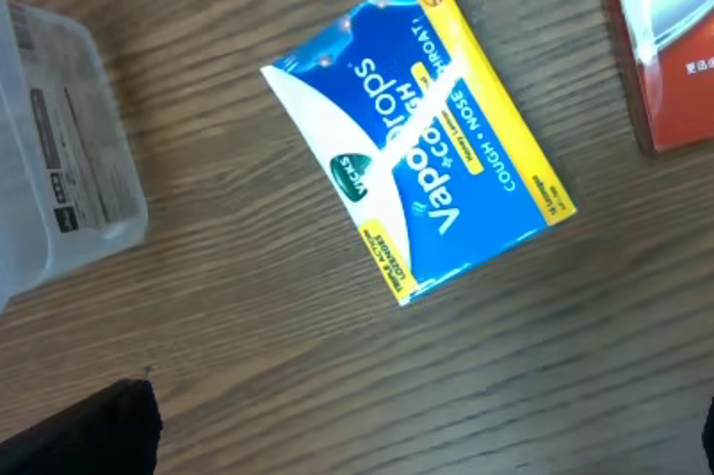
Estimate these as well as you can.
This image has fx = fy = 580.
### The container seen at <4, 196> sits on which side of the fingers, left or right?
Left

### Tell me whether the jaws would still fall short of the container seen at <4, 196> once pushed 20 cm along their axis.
No

